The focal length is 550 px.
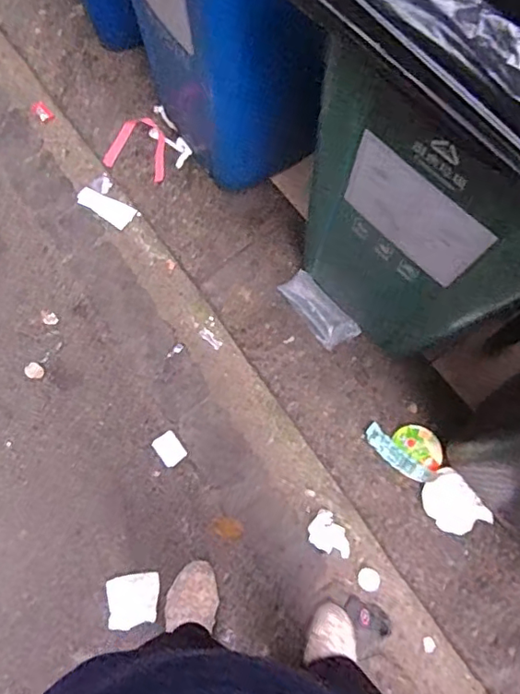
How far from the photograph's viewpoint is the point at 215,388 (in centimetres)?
125.5

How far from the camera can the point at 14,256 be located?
4.207ft

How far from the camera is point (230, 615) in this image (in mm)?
1136

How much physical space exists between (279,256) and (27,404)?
0.67m

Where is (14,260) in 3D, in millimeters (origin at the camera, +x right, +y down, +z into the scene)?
(-610, -214, 1281)

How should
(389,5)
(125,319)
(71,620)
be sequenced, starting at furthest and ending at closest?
(125,319), (71,620), (389,5)

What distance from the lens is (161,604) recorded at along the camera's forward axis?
44.10 inches

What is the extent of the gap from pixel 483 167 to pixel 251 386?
773 millimetres

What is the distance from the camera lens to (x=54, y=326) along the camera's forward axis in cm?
125.3

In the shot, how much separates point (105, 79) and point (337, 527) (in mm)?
1220

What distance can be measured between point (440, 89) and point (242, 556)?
978mm

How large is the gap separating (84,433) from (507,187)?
969mm

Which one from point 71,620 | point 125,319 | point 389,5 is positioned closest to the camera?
point 389,5

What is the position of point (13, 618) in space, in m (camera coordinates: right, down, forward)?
(-0.492, 0.534, 1.096)

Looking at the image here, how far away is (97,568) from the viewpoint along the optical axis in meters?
1.14

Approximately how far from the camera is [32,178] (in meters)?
1.34

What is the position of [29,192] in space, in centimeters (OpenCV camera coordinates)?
(-60.3, -40.4, 133.5)

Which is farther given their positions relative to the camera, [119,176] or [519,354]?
[119,176]

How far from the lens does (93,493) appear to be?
1.18 m

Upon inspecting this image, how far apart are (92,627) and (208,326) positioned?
0.65 meters

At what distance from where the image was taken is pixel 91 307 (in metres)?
1.27

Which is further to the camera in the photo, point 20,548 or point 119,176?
point 119,176

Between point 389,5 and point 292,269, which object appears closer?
point 389,5
